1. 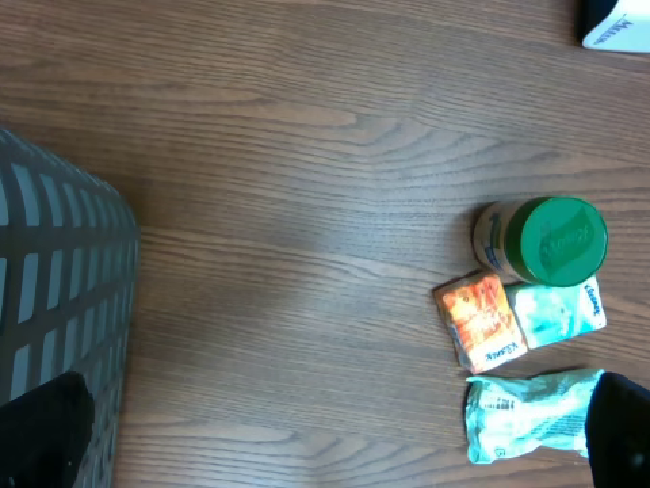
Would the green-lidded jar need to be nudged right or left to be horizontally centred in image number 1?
Left.
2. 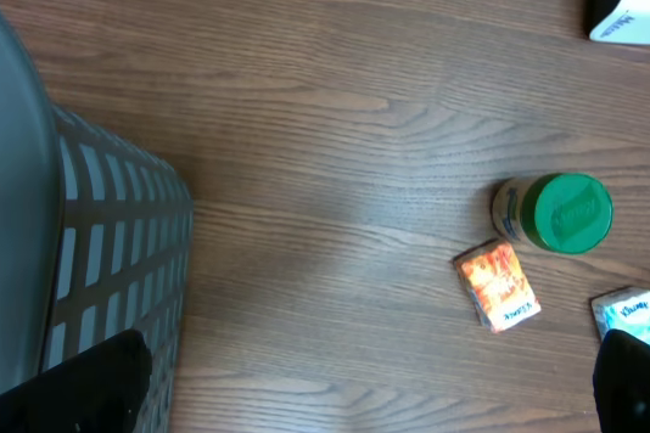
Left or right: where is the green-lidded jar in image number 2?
Right.
